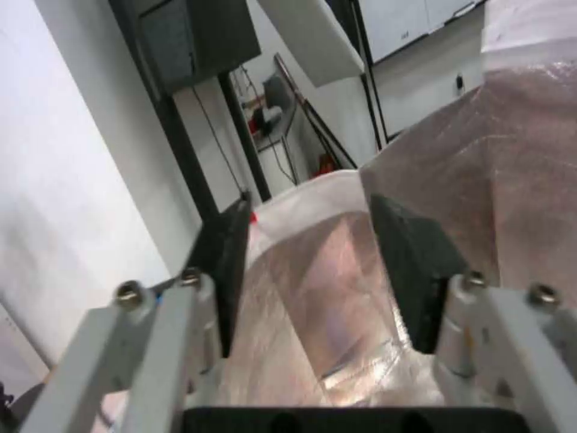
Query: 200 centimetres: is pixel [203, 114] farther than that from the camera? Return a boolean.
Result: False
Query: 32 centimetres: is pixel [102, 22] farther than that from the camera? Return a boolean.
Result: True
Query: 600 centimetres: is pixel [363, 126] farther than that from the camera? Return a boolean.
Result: False
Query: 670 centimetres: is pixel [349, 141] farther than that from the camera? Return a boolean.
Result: False
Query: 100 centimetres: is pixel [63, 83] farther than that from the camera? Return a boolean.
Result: False
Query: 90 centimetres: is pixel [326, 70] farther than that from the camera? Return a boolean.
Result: True
